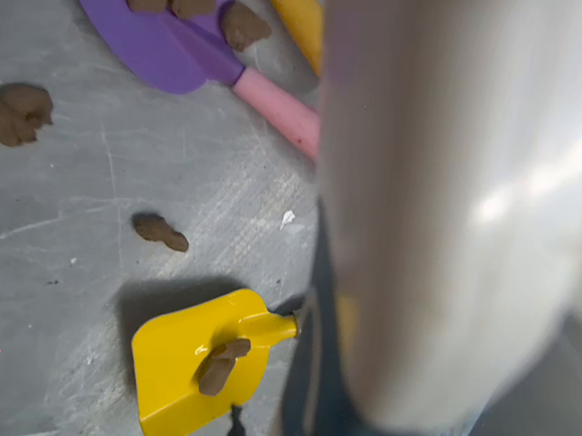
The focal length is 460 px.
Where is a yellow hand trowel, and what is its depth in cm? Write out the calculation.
Pixel: (176, 342)
Opposite edges: (137, 396), (279, 315)
Size in the image = √((279 − 137)² + (396 − 315)²) = 163 px
Real size ≈ 9.3 cm
Depth = focal length × real size ÷ size in the image = 460 × 9.3 ÷ 163 = 26.2 cm
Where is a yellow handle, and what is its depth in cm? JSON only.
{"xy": [293, 1], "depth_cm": 25.1}
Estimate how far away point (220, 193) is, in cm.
27.1
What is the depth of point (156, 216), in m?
0.25
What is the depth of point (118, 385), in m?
0.26
